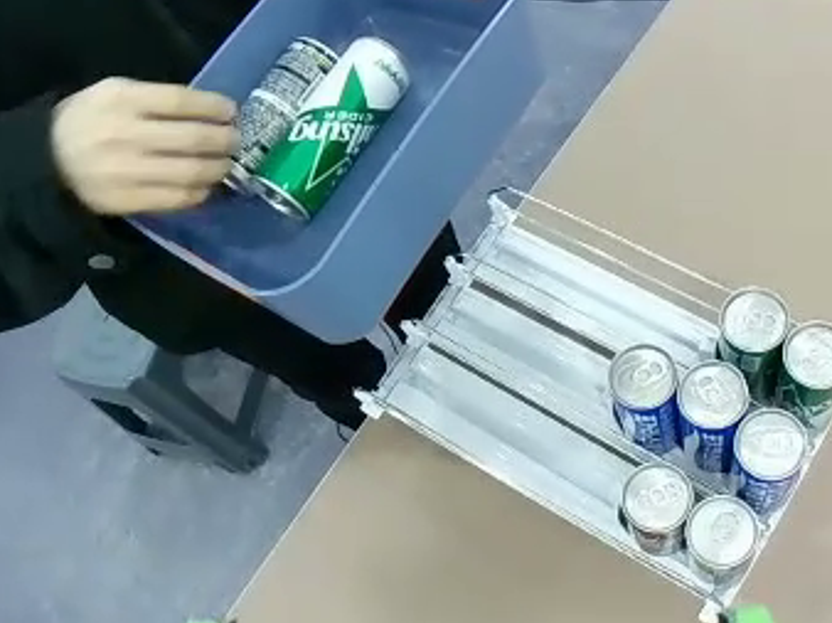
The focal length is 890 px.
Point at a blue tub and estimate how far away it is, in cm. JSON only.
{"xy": [333, 272], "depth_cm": 51.4}
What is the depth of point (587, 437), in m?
0.769
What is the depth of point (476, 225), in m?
1.989
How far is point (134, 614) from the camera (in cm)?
178.0
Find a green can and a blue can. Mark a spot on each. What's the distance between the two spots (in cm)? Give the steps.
Green can: pixel (343, 112), depth ≈ 58.0 cm
Blue can: pixel (715, 395), depth ≈ 61.4 cm
Offset in the image plane ≈ 32.3 cm
Depth offset = 61.4 - 58.0 = 3.4 cm
Straight-line distance = √(offset in the image plane² + depth offset²) = √(32.3² + 3.4²) = 32.5 cm
